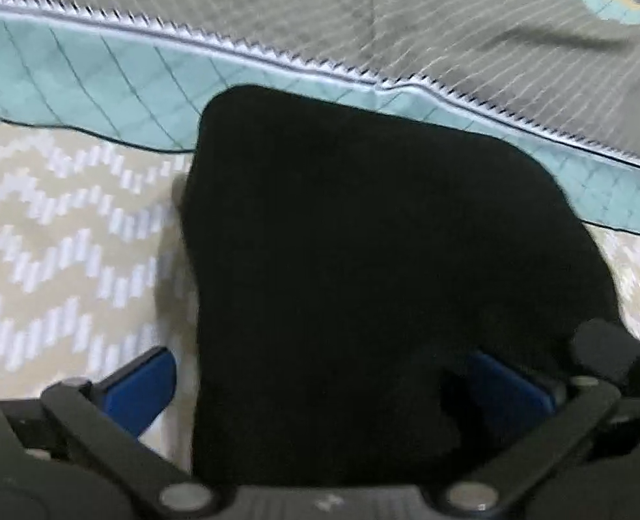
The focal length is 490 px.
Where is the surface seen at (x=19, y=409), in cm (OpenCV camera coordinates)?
(-6.4, 3.2, 8.5)

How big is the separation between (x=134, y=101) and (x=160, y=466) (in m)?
0.245

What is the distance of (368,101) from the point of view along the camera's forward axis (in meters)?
0.308

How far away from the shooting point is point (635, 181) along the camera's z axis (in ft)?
1.245

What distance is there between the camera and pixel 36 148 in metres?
0.221

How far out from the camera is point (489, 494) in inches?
2.42

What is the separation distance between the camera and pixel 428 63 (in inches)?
13.34

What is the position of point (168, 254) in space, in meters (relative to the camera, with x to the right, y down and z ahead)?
(-0.069, -0.002, 0.214)

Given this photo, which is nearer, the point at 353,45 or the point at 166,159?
the point at 166,159

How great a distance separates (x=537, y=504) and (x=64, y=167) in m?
0.243

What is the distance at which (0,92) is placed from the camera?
9.14 inches

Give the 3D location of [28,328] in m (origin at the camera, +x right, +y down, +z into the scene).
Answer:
(-0.118, 0.029, 0.171)

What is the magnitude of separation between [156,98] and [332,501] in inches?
10.30

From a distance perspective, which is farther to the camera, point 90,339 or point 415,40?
point 415,40

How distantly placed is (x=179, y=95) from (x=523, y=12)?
328 millimetres

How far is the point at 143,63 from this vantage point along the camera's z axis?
0.870 ft

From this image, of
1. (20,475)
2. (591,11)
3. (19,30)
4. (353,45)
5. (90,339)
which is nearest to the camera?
(20,475)

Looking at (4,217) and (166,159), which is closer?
(4,217)

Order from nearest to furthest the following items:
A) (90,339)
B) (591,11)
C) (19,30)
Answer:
1. (90,339)
2. (19,30)
3. (591,11)

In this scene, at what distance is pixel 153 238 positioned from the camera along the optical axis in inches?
8.49

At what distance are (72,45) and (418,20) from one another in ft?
0.855

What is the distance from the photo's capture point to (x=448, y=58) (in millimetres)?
347

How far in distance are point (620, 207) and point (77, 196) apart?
40.8 centimetres
